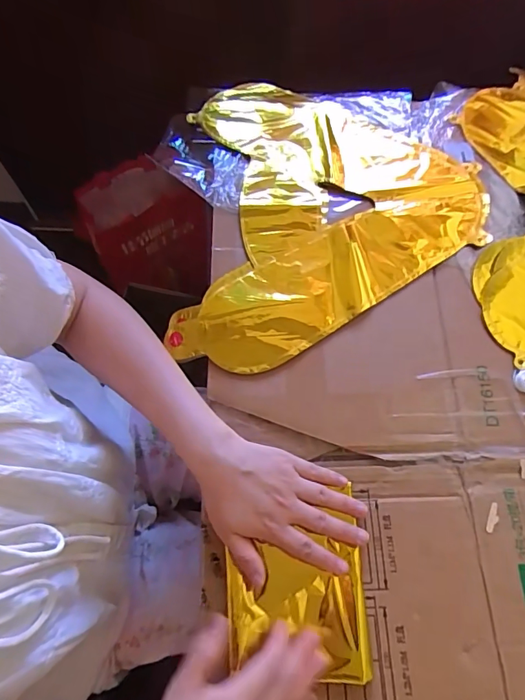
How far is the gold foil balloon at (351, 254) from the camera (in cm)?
52.0
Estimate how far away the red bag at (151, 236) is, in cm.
104.1
